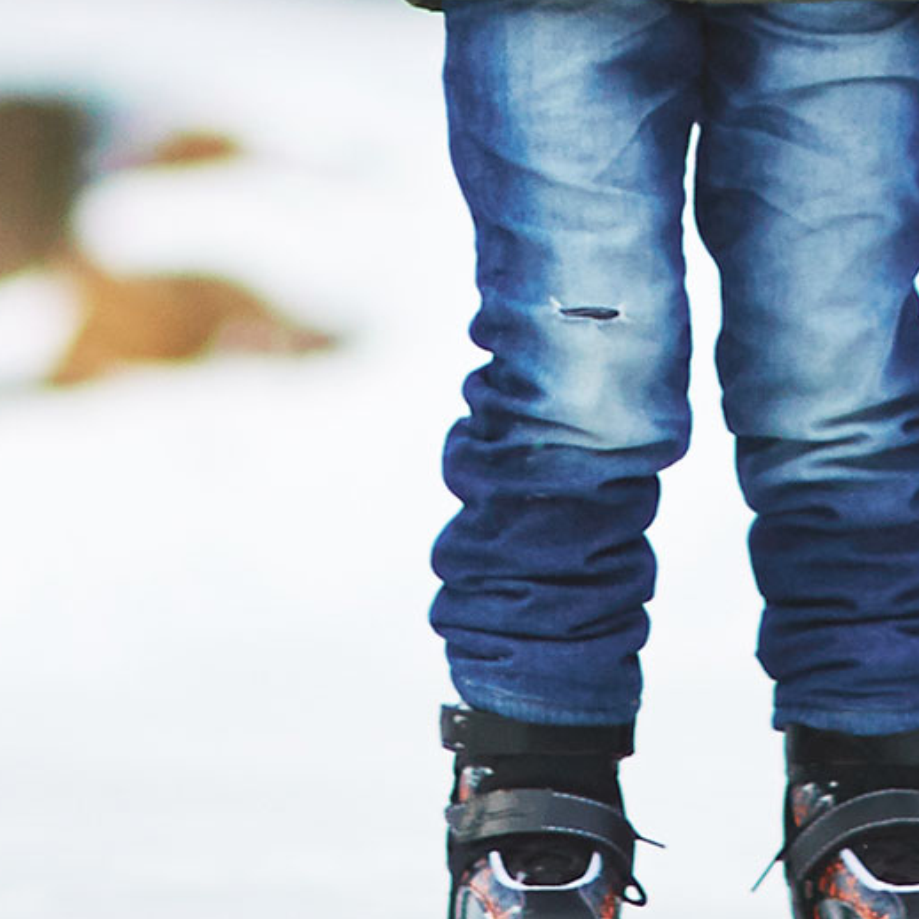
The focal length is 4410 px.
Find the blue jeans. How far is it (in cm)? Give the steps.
Location: (628, 348)
Edges: (676, 2), (777, 721)
Size in the image = √((777 − 676)² + (721 − 2)²) = 726 px
Real size ≈ 44.7 cm
Distance from the camera = focal length × real size ÷ size in the image = 4410 × 44.7 ÷ 726 = 271.5 cm
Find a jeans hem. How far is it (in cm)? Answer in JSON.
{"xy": [868, 719], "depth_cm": 273.3}
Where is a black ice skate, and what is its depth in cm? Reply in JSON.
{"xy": [889, 903], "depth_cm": 267.4}
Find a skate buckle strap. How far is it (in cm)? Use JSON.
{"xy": [884, 820], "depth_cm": 269.9}
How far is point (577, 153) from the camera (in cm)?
267.2
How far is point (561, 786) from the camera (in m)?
2.70
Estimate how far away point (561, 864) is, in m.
2.69
